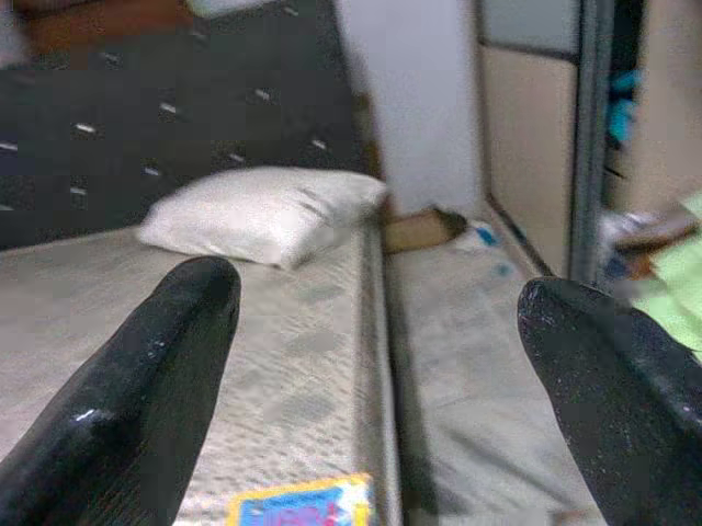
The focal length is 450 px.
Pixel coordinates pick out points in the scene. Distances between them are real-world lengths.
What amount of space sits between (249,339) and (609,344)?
2.535 feet

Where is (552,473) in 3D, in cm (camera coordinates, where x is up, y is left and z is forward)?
(-41.8, -39.3, 87.8)

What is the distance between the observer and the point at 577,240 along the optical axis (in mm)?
1039

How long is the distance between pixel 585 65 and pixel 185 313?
3.310 feet

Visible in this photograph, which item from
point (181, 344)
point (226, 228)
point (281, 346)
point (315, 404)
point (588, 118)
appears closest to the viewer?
point (181, 344)

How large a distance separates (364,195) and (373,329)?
41.8cm

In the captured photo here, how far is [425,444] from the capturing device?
3.283ft

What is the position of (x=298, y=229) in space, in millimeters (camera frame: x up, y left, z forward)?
(70, 117, 966)

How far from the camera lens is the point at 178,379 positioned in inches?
2.71

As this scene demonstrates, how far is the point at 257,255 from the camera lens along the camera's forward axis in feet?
3.420

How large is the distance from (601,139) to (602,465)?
39.93 inches

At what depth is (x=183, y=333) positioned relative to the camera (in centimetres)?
7.1

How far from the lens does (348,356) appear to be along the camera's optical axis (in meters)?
0.704

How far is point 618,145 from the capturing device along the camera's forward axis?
1008mm

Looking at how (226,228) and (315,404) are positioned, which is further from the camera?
(226,228)

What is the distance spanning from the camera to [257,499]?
50.9cm

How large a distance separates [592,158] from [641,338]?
1.017 m

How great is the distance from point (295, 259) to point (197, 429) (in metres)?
0.902

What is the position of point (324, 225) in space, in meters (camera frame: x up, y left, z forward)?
(0.083, 0.065, 1.003)

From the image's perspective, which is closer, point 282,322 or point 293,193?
point 282,322

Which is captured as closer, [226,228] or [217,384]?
[217,384]

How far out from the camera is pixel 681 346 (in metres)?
0.067

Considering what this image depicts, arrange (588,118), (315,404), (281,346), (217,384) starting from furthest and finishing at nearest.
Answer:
1. (588,118)
2. (281,346)
3. (315,404)
4. (217,384)
